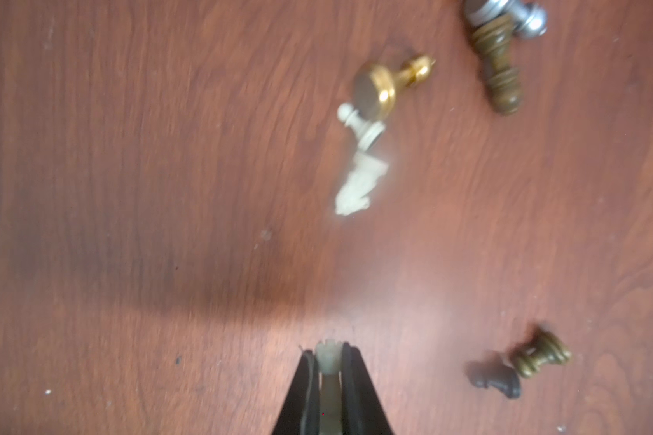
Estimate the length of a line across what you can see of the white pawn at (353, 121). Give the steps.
Real size ≈ 2.5 cm
Endpoints: (338, 107), (375, 140)
Apparent size = √((375 - 338)² + (140 - 107)²) = 50 px
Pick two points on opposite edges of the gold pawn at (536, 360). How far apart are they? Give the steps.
Real size ≈ 3.1 cm
Endpoints: (520, 374), (561, 341)
Apparent size = √((561 - 520)² + (374 - 341)²) = 53 px
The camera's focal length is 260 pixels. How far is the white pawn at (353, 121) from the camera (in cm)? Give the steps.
Depth = focal length · real size / apparent size = 260 · 2.5 / 50 = 13.0 cm
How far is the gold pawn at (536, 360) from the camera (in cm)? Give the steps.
Depth = focal length · real size / apparent size = 260 · 3.1 / 53 = 15.2 cm
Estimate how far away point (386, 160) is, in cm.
14.3
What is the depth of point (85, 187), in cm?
13.0
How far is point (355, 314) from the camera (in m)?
0.147
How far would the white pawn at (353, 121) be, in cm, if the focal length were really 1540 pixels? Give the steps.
Depth = focal length · real size / apparent size = 1540 · 2.5 / 50 = 77.0 cm
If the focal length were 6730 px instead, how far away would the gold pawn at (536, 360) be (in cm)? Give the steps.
Depth = focal length · real size / apparent size = 6730 · 3.1 / 53 = 393.6 cm
